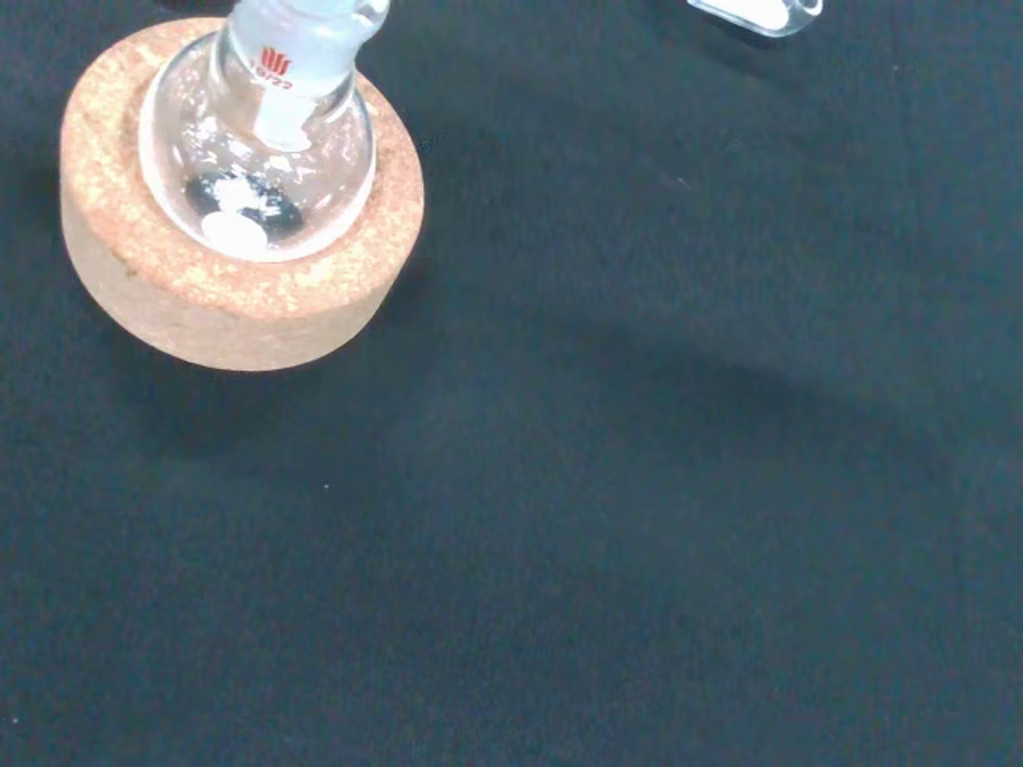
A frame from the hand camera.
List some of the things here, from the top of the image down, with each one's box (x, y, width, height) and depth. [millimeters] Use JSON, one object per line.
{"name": "clear glass flask", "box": [139, 0, 251, 262], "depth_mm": 202}
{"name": "cork ring stand", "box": [61, 18, 363, 353], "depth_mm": 199}

